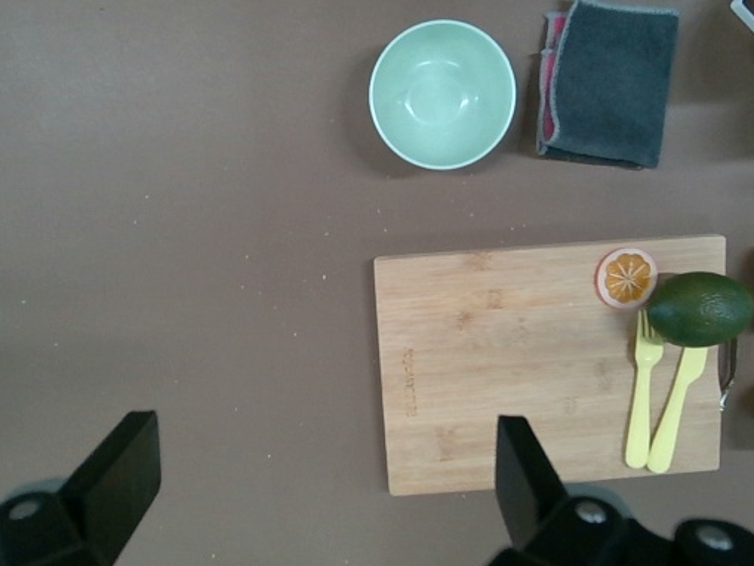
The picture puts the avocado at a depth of 47.8 centimeters.
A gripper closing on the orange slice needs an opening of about 5.9 centimeters.
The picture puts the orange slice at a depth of 53.1 centimeters.
